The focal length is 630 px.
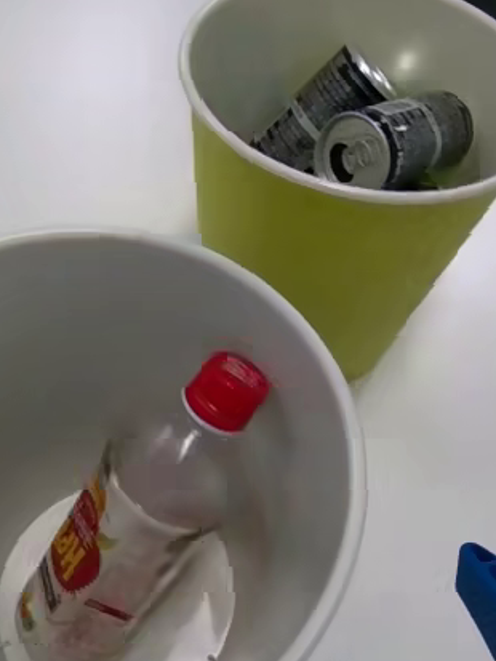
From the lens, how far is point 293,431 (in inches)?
11.28

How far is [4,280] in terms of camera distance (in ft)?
0.90

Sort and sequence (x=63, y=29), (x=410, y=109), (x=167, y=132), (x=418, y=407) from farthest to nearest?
(x=63, y=29) → (x=167, y=132) → (x=418, y=407) → (x=410, y=109)

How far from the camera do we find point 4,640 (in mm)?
345

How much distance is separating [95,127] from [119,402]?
40.3 cm

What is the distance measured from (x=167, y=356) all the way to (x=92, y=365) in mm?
42

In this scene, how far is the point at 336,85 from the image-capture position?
16.98 inches

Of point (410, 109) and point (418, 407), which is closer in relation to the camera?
point (410, 109)

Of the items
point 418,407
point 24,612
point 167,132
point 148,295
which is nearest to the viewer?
point 148,295

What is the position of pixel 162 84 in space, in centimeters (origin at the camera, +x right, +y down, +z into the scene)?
(-9.5, -26.9, 71.3)

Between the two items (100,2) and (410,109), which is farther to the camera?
(100,2)

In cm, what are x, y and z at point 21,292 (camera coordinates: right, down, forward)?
(-10.2, -1.7, 28.2)

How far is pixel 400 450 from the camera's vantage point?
0.48 metres

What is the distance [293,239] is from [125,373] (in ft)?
0.38

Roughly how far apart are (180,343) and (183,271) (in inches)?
1.90

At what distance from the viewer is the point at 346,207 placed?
0.31 metres

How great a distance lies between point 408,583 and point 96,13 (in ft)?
2.40

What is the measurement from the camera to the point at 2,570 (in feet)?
1.18

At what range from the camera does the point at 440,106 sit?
0.41 m

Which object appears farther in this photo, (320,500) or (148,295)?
(148,295)

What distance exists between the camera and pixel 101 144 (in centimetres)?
64.5

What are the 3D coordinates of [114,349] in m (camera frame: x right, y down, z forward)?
(-0.069, 0.010, 0.324)

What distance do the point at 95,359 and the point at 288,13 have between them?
0.27 metres
